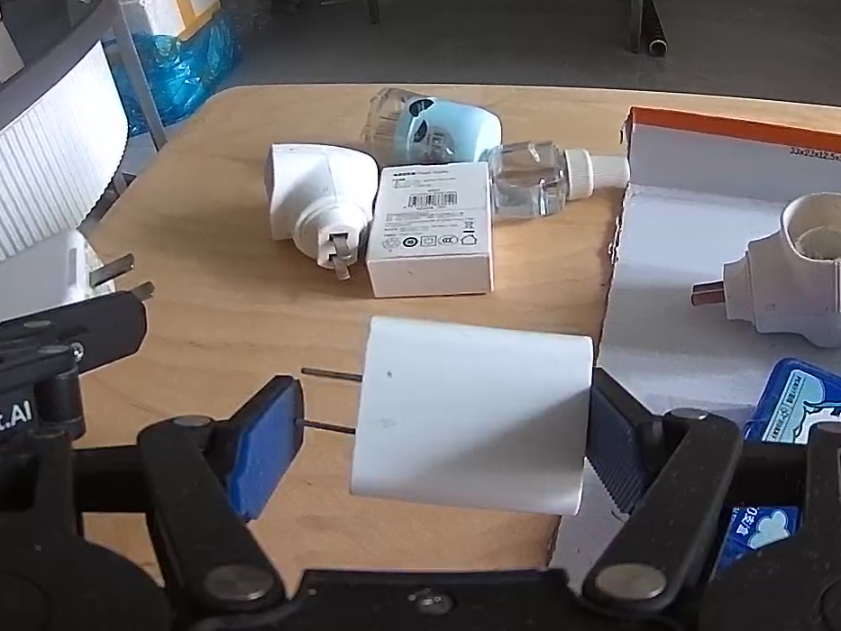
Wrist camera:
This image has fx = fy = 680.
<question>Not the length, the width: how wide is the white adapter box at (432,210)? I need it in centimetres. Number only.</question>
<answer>5.6</answer>
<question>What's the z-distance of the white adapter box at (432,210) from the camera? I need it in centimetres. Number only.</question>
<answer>32.4</answer>
